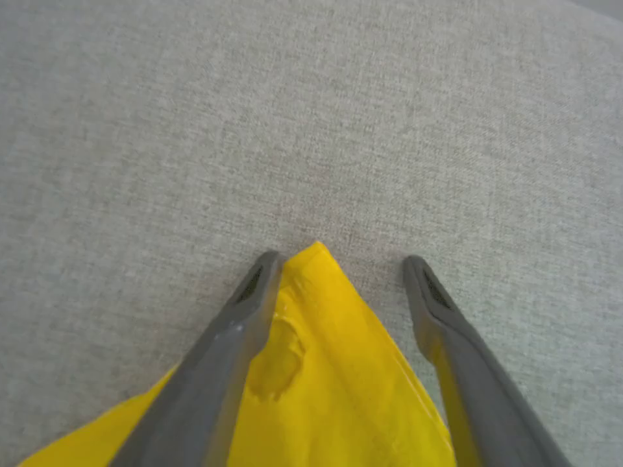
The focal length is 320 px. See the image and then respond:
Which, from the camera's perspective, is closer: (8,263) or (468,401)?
(468,401)

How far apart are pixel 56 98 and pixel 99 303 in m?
0.07

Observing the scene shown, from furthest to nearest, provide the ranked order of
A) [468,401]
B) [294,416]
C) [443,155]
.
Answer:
1. [443,155]
2. [294,416]
3. [468,401]

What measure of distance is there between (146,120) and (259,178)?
0.135ft

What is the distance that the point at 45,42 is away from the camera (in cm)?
10.8

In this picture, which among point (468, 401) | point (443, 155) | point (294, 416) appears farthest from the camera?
point (443, 155)

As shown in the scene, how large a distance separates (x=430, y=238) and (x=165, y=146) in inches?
3.63

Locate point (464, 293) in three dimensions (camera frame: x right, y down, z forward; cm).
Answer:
(5.2, 2.0, 10.5)

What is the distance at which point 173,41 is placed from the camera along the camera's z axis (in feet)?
0.37

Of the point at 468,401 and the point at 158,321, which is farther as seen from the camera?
the point at 158,321

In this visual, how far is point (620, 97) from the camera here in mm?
126

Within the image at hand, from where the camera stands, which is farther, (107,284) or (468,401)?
(107,284)

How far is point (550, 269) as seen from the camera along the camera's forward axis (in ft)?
0.36

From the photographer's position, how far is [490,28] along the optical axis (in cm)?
12.6

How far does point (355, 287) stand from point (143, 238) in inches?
2.65

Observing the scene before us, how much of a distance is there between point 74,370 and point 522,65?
19.1cm

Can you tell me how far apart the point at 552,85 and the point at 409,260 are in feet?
0.33

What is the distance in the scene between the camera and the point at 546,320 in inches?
4.16

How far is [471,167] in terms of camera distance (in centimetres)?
11.3

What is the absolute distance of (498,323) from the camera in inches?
4.10

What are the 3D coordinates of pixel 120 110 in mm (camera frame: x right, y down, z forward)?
(-62, -40, 106)

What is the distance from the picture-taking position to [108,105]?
0.11m

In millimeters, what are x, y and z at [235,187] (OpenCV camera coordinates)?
(-24, -15, 104)
